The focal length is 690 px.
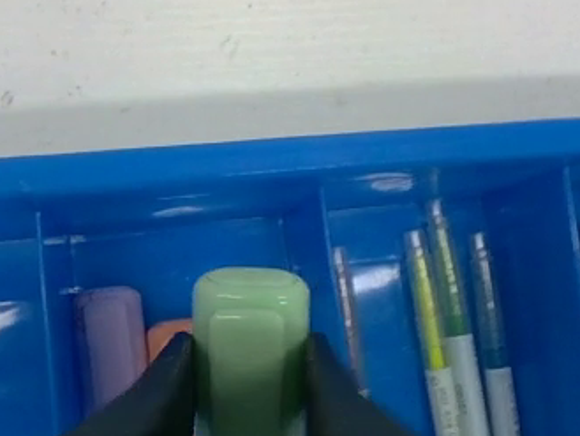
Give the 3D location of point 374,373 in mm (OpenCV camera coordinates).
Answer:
(32, 59, 257)

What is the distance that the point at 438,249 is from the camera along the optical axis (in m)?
0.263

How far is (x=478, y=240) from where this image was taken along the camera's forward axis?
0.267 metres

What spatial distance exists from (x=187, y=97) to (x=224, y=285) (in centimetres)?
14.7

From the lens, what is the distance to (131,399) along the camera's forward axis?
0.103m

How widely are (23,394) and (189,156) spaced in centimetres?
11.8

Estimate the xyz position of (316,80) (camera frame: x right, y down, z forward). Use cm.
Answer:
(1.0, -5.4, 27.6)

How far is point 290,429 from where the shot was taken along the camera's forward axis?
139 millimetres

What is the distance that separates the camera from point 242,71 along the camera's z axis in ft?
0.889

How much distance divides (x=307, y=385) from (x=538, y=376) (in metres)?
0.148

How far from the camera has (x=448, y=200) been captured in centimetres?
26.7

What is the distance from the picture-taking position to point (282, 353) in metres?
0.135

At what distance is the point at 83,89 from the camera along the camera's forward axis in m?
0.259

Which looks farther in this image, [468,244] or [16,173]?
[468,244]

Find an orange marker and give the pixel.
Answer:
[159, 334]

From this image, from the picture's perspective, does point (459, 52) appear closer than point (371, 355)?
No

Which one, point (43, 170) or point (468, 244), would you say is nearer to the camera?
point (43, 170)

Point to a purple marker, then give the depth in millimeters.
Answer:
(111, 343), 224 millimeters

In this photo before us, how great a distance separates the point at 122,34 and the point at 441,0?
0.131m
